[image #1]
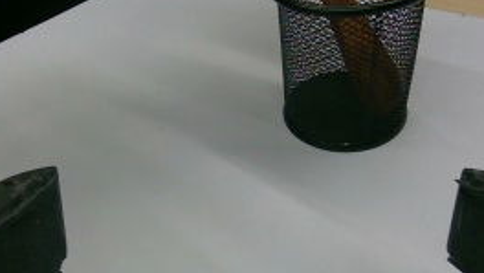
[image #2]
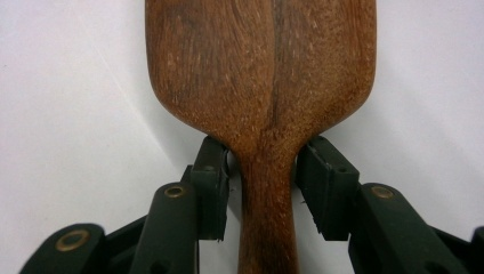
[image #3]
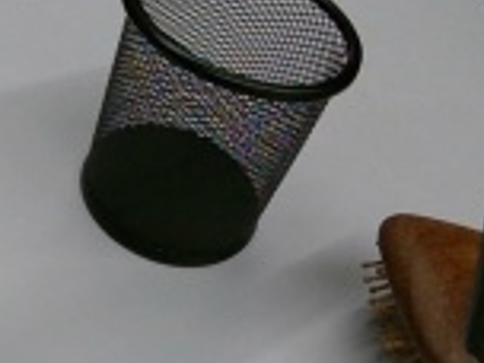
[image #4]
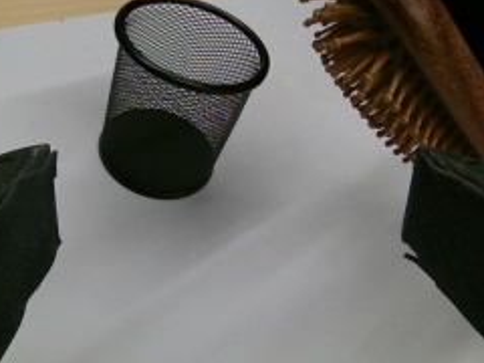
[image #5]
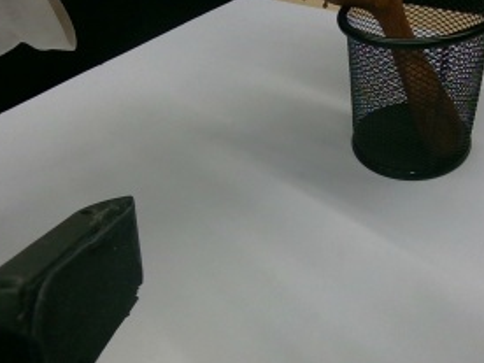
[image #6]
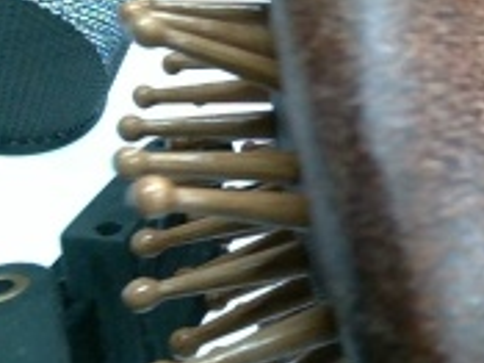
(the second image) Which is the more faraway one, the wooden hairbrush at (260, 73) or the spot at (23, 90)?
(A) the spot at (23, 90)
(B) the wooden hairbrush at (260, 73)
(A) the spot at (23, 90)
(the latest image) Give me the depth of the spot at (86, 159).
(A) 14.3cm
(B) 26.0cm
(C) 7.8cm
(B) 26.0cm
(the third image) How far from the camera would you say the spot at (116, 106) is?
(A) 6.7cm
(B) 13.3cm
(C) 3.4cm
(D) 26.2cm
(D) 26.2cm
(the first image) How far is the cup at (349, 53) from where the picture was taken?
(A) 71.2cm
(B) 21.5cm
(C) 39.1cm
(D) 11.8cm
(B) 21.5cm
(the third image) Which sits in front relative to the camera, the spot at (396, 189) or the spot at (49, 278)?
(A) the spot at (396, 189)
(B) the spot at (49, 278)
(B) the spot at (49, 278)
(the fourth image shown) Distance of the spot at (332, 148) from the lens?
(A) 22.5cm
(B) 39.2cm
(B) 39.2cm
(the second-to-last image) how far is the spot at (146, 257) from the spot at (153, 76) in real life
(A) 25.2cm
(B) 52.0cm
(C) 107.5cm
(A) 25.2cm
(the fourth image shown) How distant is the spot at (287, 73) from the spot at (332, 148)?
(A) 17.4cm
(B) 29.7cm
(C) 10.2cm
(C) 10.2cm
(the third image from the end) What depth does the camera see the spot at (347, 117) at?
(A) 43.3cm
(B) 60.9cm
(A) 43.3cm
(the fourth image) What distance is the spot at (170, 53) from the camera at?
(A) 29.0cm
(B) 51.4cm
(A) 29.0cm
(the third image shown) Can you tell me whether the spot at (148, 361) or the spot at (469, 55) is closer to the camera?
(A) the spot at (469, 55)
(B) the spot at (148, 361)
(B) the spot at (148, 361)
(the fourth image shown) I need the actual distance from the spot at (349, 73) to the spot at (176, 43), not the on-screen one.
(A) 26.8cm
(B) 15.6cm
(B) 15.6cm
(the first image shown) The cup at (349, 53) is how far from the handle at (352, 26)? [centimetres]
1.7cm
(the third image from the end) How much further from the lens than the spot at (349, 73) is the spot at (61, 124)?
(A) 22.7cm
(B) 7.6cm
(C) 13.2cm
(C) 13.2cm
